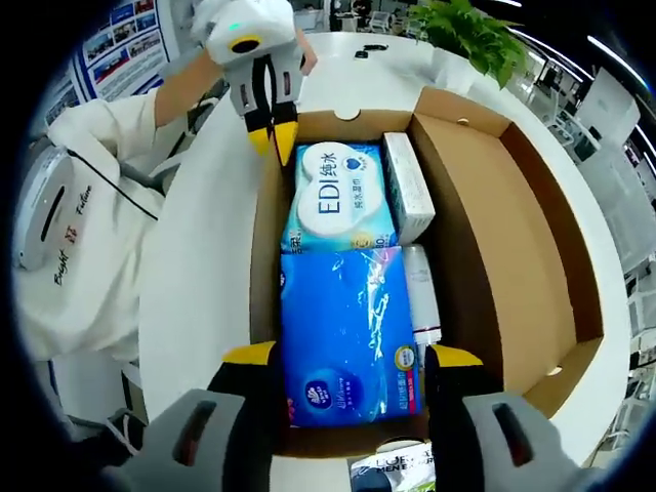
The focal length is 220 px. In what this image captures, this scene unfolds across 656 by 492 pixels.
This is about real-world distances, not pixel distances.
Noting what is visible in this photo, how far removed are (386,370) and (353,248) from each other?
94 millimetres

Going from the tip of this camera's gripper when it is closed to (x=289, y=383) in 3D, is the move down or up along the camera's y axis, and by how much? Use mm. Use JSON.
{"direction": "down", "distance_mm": 33}

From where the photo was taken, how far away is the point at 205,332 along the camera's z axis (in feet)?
0.600

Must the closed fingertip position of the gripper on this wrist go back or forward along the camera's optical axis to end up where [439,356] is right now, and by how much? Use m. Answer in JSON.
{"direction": "back", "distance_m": 0.041}

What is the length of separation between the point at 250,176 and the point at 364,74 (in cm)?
45.9

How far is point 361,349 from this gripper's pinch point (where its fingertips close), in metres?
0.010

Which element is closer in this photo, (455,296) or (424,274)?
(455,296)

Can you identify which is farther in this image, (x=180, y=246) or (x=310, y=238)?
(x=180, y=246)

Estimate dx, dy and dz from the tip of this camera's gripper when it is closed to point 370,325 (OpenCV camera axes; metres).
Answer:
(0.005, -0.005, 0.011)

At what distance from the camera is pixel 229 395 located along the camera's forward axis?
55 mm

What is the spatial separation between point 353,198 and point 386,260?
59 millimetres

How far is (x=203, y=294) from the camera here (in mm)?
200

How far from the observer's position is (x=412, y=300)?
17.3cm

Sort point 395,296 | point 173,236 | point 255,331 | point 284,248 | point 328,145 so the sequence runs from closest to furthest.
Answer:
point 255,331
point 395,296
point 284,248
point 328,145
point 173,236

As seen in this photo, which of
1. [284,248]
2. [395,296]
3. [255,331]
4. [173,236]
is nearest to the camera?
[255,331]

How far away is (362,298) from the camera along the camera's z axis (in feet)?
0.482

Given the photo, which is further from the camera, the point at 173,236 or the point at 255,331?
the point at 173,236

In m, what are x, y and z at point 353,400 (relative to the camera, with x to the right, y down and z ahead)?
(0.005, 0.097, 0.115)

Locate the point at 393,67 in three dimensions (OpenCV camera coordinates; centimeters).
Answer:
(15.4, -59.5, 50.1)

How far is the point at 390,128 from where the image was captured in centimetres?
21.4

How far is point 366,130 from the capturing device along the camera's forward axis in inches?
8.47

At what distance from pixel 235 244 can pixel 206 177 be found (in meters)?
0.145

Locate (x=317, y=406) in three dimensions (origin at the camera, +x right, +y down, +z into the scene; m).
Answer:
(-0.019, 0.102, 0.113)

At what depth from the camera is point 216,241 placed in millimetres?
227

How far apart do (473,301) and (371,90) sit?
0.479 metres

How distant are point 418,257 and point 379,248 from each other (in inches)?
1.81

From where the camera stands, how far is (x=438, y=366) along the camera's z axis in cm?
7.8
